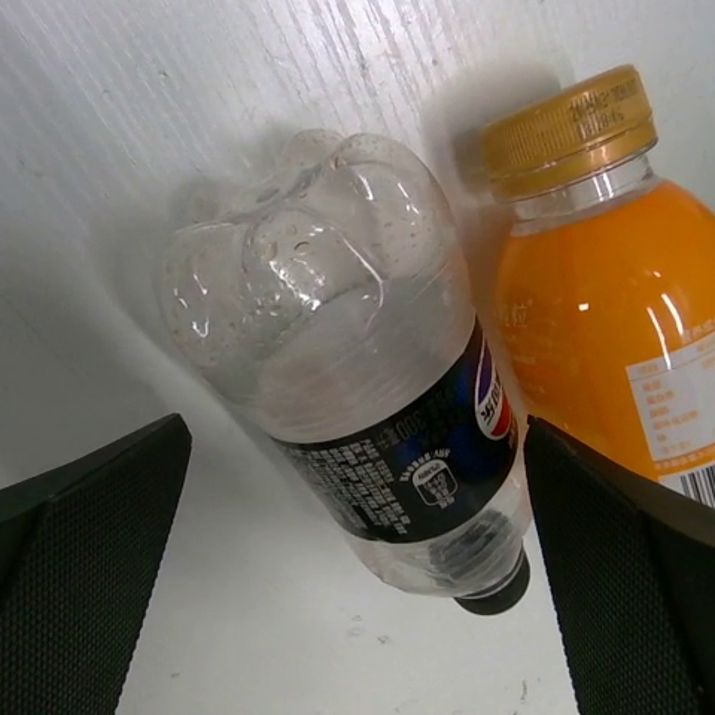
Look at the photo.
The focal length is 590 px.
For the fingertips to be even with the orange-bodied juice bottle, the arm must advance 0.4 inches.
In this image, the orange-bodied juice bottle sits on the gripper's right.
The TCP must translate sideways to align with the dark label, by 0.5 inches to the right.
